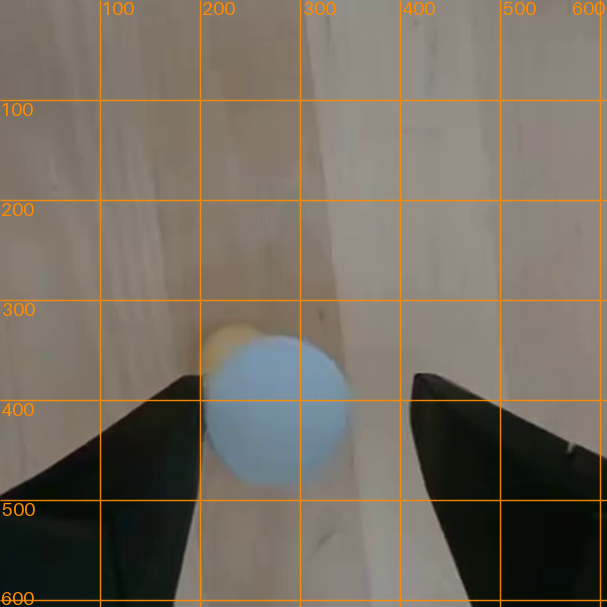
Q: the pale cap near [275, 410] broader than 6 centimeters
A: nope
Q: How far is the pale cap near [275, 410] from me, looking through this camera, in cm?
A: about 9.8 centimeters
